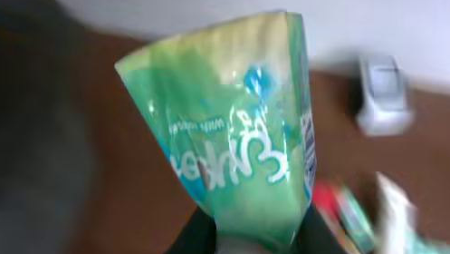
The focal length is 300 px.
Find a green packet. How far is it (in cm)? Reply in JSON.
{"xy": [216, 80], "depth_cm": 7.1}
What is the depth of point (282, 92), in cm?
7.2
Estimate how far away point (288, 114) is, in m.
0.073
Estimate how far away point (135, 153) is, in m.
0.476
